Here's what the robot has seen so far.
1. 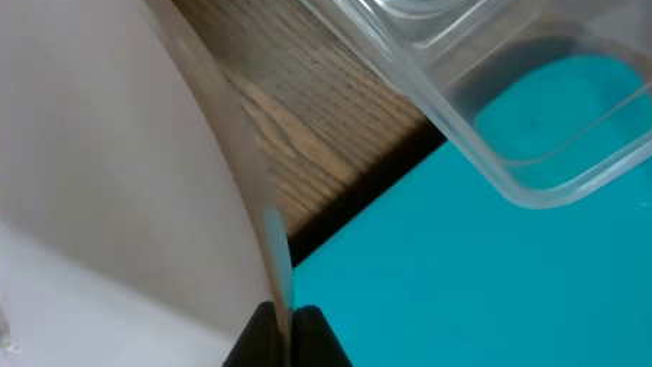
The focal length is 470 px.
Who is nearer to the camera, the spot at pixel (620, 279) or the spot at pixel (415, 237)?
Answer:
The spot at pixel (415, 237).
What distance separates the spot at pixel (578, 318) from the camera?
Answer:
347mm.
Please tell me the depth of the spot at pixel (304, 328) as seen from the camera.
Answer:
80mm.
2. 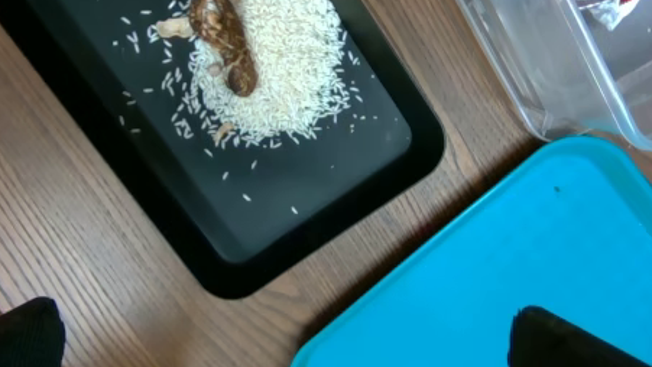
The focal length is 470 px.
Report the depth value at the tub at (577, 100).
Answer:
291mm.
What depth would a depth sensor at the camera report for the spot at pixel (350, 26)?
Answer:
317mm.
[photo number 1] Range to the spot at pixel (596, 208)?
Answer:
288mm.
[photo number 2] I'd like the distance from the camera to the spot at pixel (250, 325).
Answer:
357mm.
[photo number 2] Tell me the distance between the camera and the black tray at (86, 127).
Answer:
312mm.
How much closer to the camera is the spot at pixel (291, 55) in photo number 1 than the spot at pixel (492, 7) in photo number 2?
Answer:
123mm.
